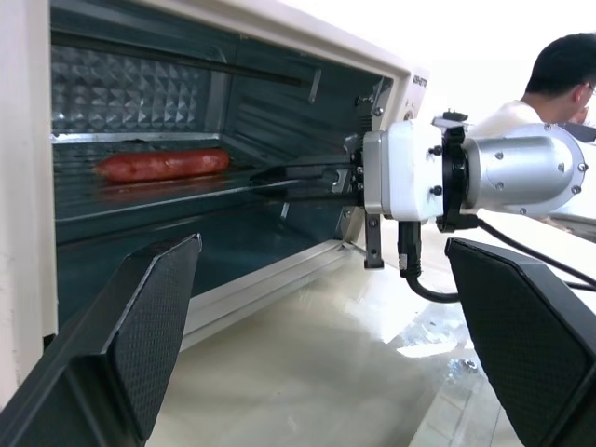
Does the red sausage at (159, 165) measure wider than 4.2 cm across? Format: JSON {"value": false}
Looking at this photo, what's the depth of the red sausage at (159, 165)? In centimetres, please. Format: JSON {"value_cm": 30.5}
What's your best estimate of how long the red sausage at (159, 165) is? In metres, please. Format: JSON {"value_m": 0.116}
